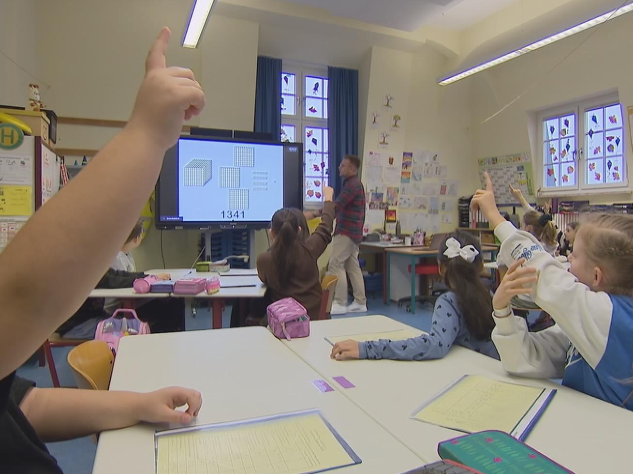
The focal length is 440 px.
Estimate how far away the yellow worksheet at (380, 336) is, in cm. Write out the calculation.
Edges: (326, 341), (423, 332)
Physical size ≈ 36.8 cm
Size in pixels = √((423 − 326)² + (341 − 332)²) = 97 px
Distance = focal length × physical size / size in pixels = 440 × 36.8 / 97 = 166.9 cm
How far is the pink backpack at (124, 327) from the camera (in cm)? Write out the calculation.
Edges: (94, 339), (136, 313)
Physical size ≈ 25.4 cm
Size in pixels = √((136 − 94)² + (339 − 313)²) = 49 px
Distance = focal length × physical size / size in pixels = 440 × 25.4 / 49 = 228.1 cm
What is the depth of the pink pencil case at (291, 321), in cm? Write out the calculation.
Edges: (266, 319), (310, 319)
Physical size ≈ 16.1 cm
Size in pixels = 310 − 266 = 44 px
Distance = focal length × physical size / size in pixels = 440 × 16.1 / 44 = 161.0 cm
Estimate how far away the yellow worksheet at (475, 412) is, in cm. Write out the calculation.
Edges: (411, 417), (555, 390)
Physical size ≈ 34.4 cm
Size in pixels = √((555 − 411)² + (417 − 390)²) = 147 px
Distance = focal length × physical size / size in pixels = 440 × 34.4 / 147 = 103.0 cm
